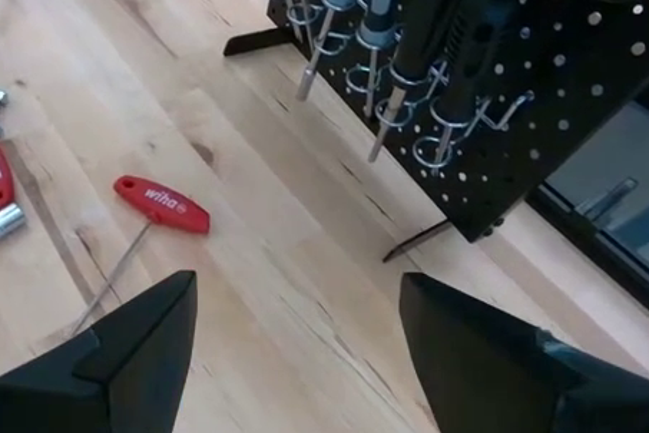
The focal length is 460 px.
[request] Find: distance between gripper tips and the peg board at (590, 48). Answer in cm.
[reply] 23 centimetres
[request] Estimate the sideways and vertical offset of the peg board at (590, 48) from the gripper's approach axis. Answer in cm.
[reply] 16 centimetres right, 5 centimetres up
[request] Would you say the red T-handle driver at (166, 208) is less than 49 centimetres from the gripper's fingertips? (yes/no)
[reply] yes
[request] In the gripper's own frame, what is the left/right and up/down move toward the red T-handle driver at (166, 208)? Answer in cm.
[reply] 8 centimetres left, 6 centimetres down
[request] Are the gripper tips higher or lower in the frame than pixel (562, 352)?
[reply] higher
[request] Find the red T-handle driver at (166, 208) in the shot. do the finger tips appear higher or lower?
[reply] lower
